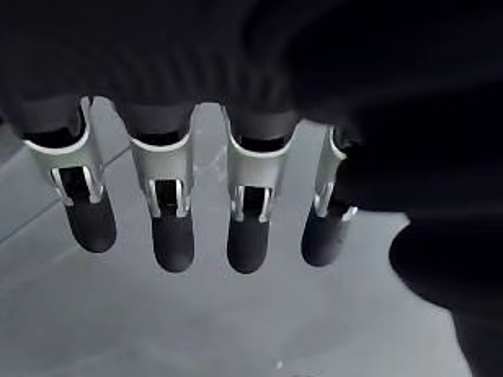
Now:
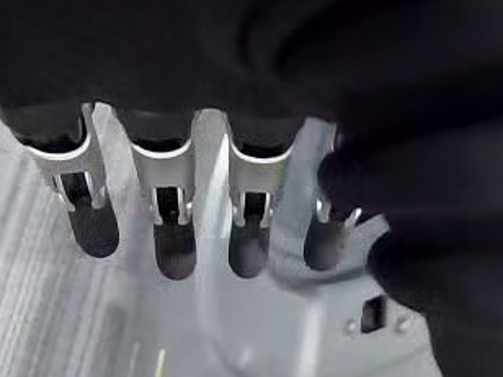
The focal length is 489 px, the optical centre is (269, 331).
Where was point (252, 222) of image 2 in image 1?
on the gripper
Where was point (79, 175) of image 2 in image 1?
on the gripper
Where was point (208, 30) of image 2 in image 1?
on the gripper
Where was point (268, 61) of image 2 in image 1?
on the gripper
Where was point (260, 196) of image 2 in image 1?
on the gripper
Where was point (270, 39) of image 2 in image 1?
on the gripper
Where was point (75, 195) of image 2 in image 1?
on the gripper
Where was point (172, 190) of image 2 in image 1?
on the gripper
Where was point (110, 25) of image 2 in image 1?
on the gripper
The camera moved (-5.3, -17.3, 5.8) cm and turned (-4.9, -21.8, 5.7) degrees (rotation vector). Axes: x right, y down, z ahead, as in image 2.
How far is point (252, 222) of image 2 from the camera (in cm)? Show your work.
In image 1: it moves with the camera, so can't triangulate
Depth by eye ≈ 15.3 cm
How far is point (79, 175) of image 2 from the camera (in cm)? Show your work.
In image 1: it moves with the camera, so can't triangulate
Depth by eye ≈ 13.7 cm
